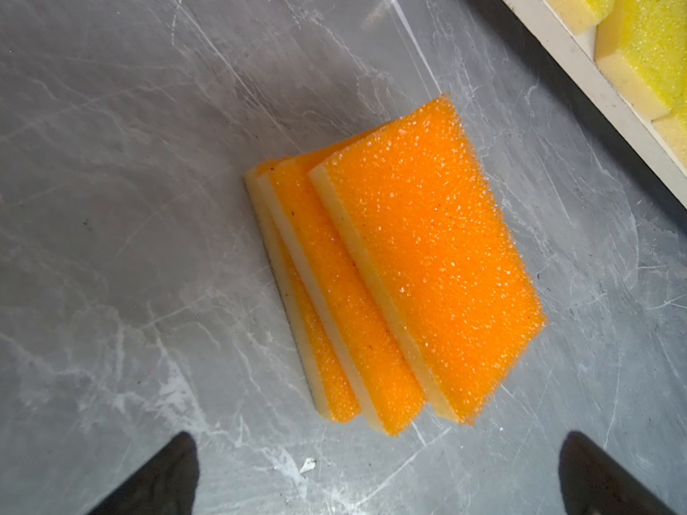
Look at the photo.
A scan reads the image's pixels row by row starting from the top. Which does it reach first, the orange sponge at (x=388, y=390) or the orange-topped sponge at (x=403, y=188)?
the orange-topped sponge
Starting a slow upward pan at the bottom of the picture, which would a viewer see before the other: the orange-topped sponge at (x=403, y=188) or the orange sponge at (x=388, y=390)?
the orange sponge
